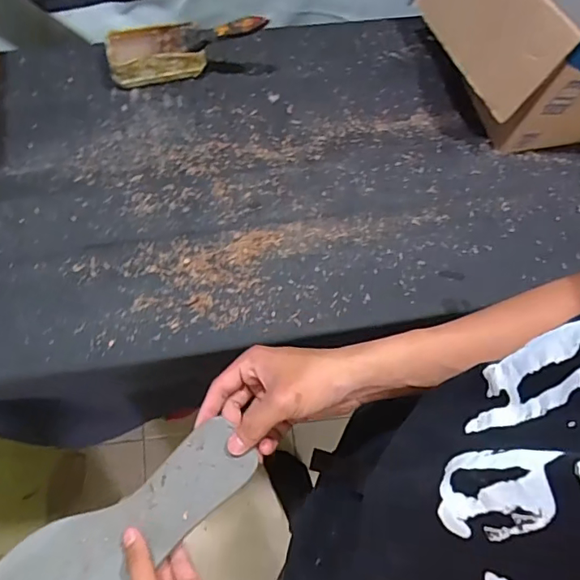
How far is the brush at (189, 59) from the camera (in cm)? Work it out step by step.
Opposite edges: (104, 44), (269, 20)
True size parallel to the image plane ~ 22.0 cm
Size in the image = sqrt((269 - 104)**2 + (44 - 20)**2) = 167 px
Focal length ~ 500 px
Depth = focal length * true size / size in the image = 500 * 22.0 / 167 = 65.9 cm
